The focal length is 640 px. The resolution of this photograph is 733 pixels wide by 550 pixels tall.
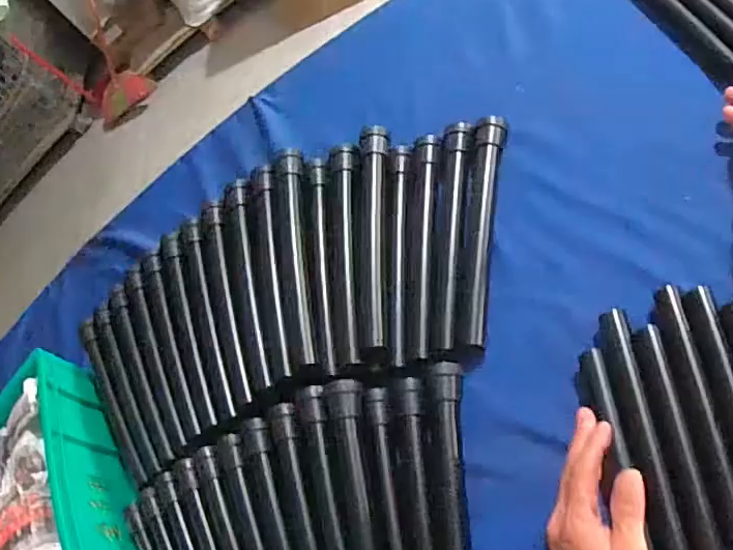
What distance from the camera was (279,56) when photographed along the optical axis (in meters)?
2.109

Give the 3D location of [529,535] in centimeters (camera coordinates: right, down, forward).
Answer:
(12.0, 20.6, 46.0)

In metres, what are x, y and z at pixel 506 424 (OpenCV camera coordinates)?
(0.113, 0.124, 0.507)

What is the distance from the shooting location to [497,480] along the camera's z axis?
491 millimetres

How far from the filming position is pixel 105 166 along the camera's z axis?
6.582 ft

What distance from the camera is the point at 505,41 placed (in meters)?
0.696

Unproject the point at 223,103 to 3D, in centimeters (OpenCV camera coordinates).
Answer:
(-51.0, -56.2, 205.2)

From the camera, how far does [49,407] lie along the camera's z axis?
65.1 cm

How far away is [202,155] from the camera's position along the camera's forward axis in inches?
36.15

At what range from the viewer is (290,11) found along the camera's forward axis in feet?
6.929

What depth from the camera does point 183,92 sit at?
2.247 meters

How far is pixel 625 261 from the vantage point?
1.687 ft
